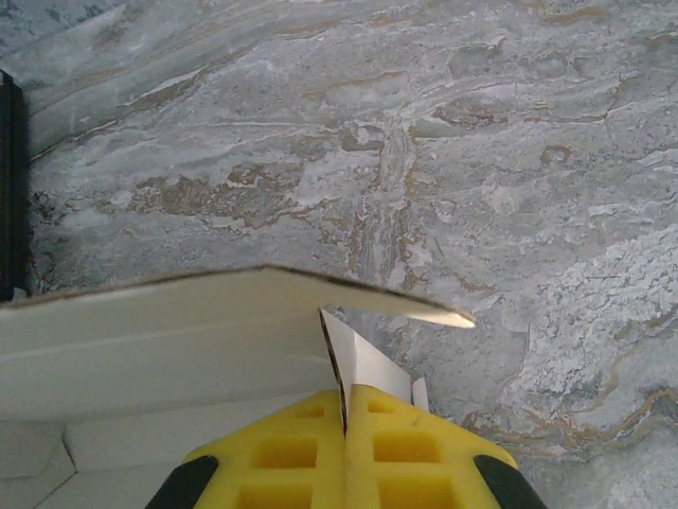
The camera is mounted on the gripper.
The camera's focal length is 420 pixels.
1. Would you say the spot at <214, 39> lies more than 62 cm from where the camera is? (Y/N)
N
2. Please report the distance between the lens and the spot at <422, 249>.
roughly 21.5 cm
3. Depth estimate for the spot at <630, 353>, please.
roughly 17.6 cm
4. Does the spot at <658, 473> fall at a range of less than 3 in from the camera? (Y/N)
N
